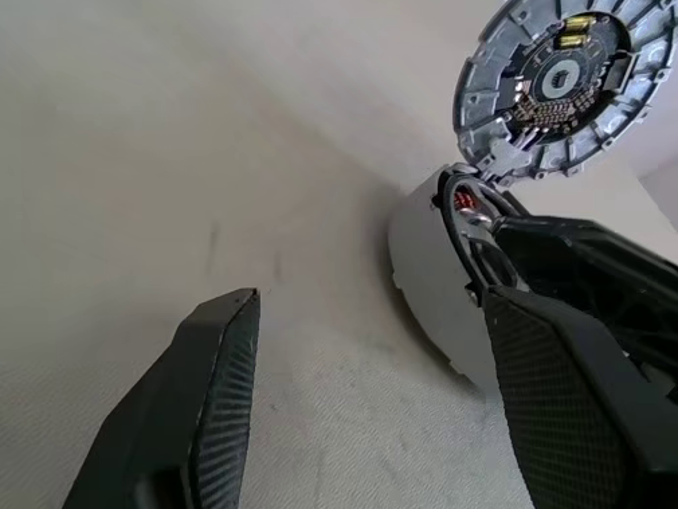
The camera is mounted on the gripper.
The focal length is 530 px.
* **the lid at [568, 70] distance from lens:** 19.9cm
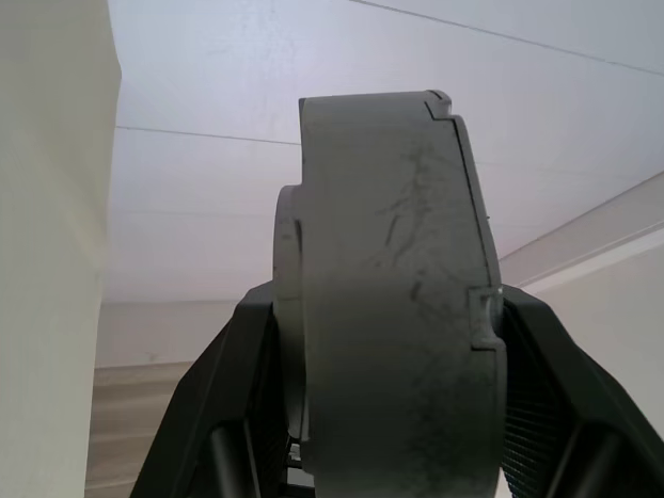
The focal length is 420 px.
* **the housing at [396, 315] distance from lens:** 7.0cm
